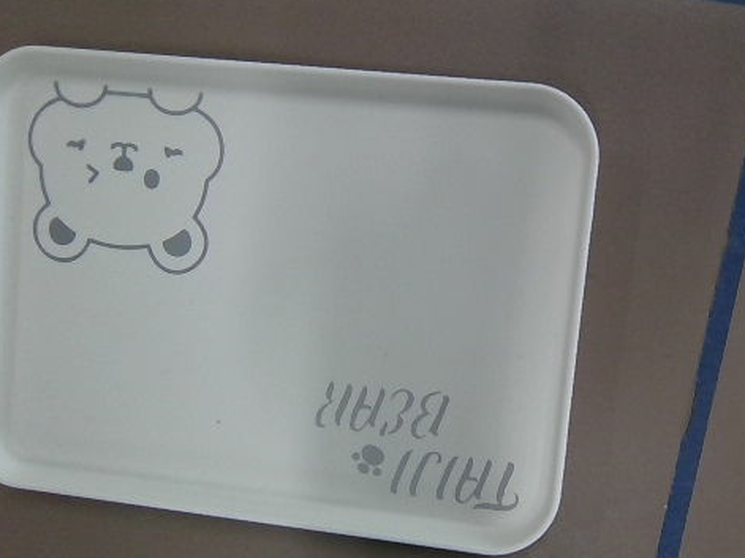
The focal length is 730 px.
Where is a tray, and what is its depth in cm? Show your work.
Pixel: (277, 293)
Endpoints: (242, 518), (292, 67)
Size in the image = sqrt((292 - 242)**2 + (518 - 67)**2) = 454 px
Actual size ~ 22.4 cm
Distance from the camera = focal length * actual size / size in the image = 730 * 22.4 / 454 = 36.0 cm
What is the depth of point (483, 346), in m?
0.35
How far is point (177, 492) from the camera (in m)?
0.37
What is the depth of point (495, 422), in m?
0.36
